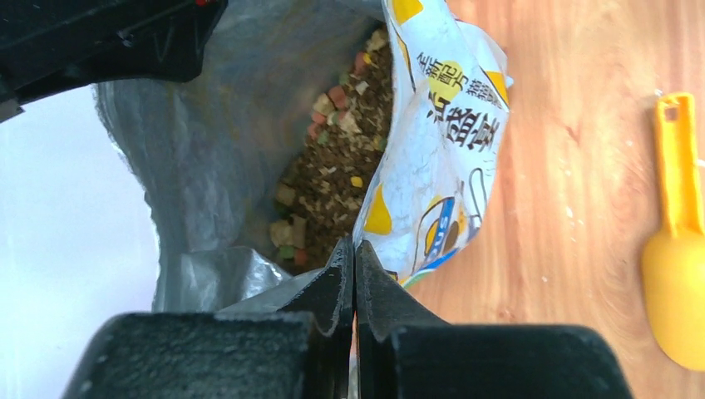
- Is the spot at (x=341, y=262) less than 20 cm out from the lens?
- Yes
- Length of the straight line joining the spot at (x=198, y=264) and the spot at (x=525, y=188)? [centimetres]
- Best guess: 31 cm.
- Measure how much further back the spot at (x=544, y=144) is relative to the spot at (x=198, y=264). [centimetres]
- Around 15 cm deeper.
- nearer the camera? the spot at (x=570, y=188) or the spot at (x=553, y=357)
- Pretty sure it's the spot at (x=553, y=357).
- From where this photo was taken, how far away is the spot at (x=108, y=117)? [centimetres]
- Roughly 16 cm from the viewpoint.
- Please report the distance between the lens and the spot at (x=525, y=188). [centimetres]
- Somewhere near 36 cm.
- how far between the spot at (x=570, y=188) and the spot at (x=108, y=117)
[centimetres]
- They're about 37 cm apart.
